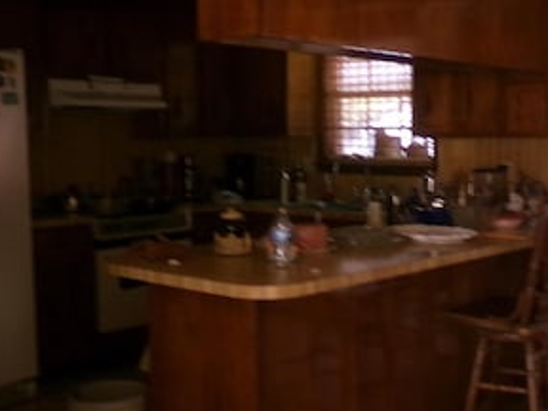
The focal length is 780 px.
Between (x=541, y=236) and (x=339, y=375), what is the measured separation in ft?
3.08

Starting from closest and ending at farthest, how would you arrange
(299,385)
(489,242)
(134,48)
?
(299,385), (489,242), (134,48)

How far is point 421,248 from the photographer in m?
3.29

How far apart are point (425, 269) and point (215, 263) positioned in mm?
822

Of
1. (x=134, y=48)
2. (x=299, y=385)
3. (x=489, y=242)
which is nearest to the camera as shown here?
(x=299, y=385)

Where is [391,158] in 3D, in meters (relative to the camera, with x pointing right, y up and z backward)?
(0.83, 0.33, -5.50)

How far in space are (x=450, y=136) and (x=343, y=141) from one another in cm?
144

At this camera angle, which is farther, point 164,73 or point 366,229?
point 164,73

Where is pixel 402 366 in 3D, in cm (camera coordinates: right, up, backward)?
(55, -68, -326)

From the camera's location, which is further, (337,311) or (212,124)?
(212,124)

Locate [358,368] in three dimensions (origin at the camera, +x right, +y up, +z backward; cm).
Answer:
(34, -65, -306)

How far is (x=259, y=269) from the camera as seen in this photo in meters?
2.78

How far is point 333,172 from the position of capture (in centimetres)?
580

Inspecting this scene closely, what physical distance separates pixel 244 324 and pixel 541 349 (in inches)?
50.7

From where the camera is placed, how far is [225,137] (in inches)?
243

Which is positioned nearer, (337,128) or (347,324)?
(347,324)

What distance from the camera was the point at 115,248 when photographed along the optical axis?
482 centimetres

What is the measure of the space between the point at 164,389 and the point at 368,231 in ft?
4.01

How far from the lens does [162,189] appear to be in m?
5.77

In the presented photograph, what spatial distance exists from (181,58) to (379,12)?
2.75 meters

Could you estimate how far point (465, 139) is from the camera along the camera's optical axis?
4679 mm

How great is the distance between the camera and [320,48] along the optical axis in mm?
3158

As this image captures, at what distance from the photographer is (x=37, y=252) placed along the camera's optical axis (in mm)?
4510
